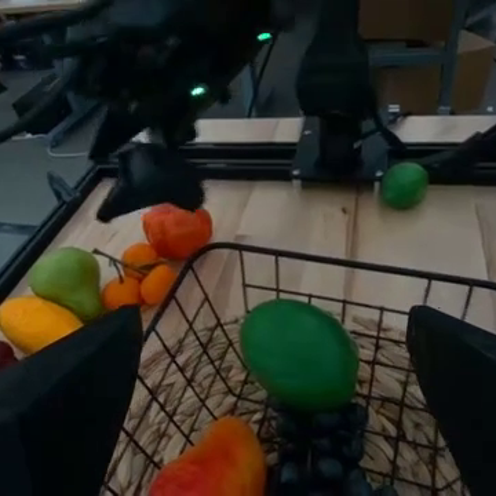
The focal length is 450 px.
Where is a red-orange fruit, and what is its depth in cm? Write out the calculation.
Location: (177, 230)
Opposite edges: (143, 232), (211, 232)
Size in pixels = 211 - 143 = 68 px
Actual size: about 7.7 cm
Distance = focal length * actual size / size in pixels = 450 * 7.7 / 68 = 51.0 cm
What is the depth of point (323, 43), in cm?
49.5
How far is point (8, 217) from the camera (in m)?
2.252
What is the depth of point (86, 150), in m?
2.667
